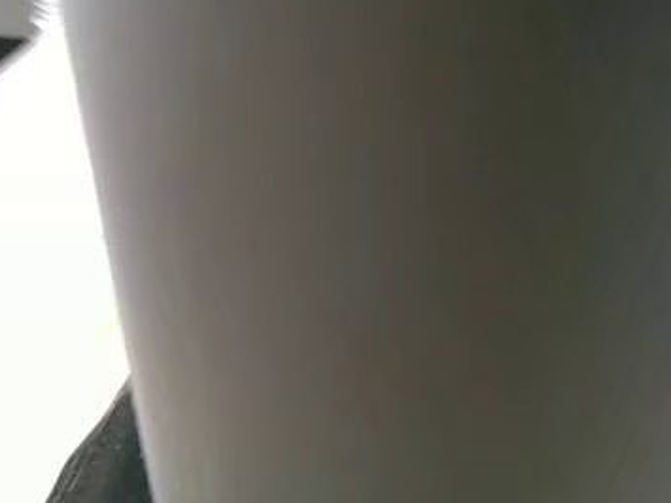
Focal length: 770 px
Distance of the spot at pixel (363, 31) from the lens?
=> Somewhere near 43 millimetres.
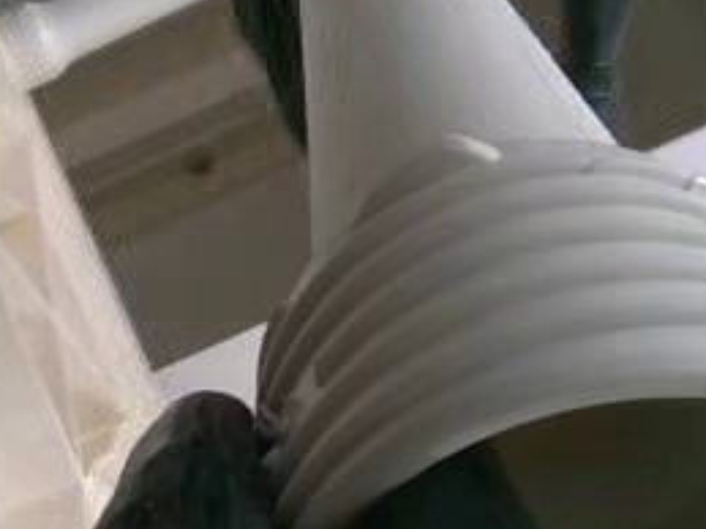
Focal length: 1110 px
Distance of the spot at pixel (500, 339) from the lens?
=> Somewhere near 72 millimetres.
